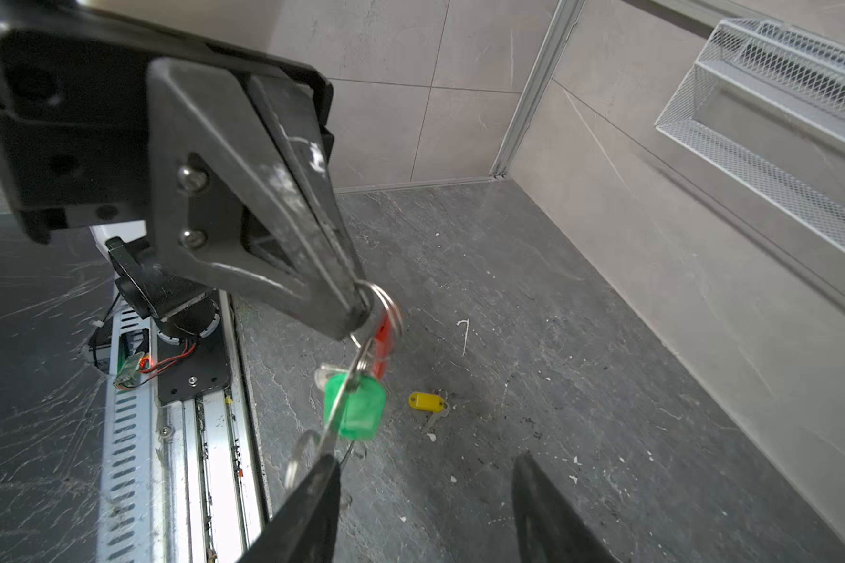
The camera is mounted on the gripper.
<question>How far left/right must the TCP travel to sit in line with the yellow-tagged key seen at x=427, y=402? Reply in plain English.</question>
<answer>The arm's lateral step to align the jaws with the yellow-tagged key seen at x=427, y=402 is 0.1 inches right.</answer>
